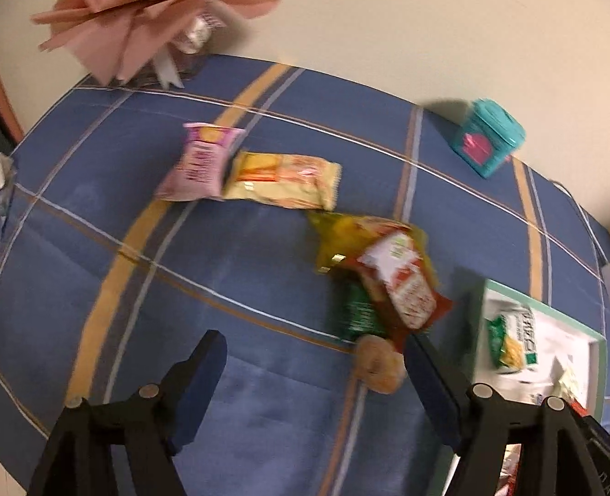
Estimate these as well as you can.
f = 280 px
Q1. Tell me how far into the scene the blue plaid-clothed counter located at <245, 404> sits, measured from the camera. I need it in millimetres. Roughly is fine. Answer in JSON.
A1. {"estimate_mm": 184}

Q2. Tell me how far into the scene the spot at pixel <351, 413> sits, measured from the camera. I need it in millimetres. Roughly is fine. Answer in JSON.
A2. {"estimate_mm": 188}

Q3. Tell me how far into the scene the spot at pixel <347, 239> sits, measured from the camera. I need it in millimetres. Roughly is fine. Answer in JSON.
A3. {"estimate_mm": 212}

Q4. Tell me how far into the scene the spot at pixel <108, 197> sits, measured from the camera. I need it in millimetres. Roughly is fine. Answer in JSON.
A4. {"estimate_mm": 248}

